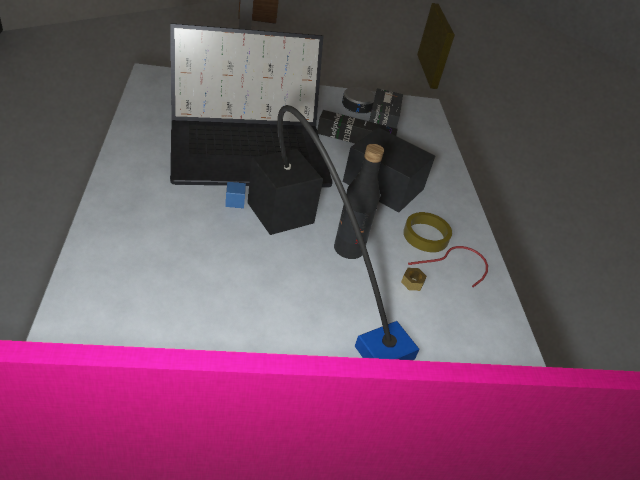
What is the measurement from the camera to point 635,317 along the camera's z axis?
210.4cm

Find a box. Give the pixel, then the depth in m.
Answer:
(347, 127), 1.371 m

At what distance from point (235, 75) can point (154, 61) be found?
1815 millimetres

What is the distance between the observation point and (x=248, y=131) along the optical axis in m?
1.340

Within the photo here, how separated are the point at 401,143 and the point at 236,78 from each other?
40.6 centimetres

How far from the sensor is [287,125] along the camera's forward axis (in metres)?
1.385

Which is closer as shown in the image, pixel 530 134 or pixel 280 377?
pixel 280 377

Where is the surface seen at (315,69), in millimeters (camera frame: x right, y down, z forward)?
(-11, -398, 1352)

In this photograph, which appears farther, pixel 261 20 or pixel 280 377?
pixel 261 20

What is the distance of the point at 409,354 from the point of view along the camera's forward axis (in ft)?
3.017

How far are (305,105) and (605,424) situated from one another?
1008 millimetres

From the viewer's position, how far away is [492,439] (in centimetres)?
56.9

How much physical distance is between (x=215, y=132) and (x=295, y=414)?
0.918 metres

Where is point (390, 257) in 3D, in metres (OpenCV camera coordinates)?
(0.136, 0.034, 1.119)

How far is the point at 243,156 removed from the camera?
126.5 centimetres

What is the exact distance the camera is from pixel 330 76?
3.110 metres

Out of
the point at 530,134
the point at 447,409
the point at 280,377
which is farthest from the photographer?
the point at 530,134

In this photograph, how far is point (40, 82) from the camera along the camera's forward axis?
8.613 feet
